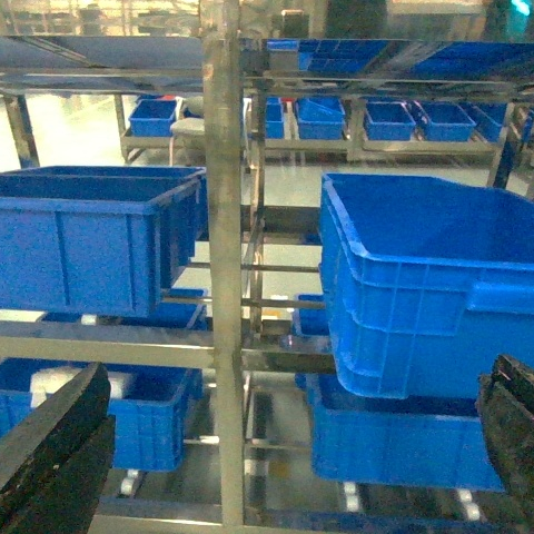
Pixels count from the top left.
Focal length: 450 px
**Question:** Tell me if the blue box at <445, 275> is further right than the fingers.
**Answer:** yes

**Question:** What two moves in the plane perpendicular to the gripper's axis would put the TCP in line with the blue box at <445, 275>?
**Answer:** 17.0 cm to the right, then 14.3 cm down

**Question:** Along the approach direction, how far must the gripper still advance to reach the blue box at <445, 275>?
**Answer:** 28.9 cm

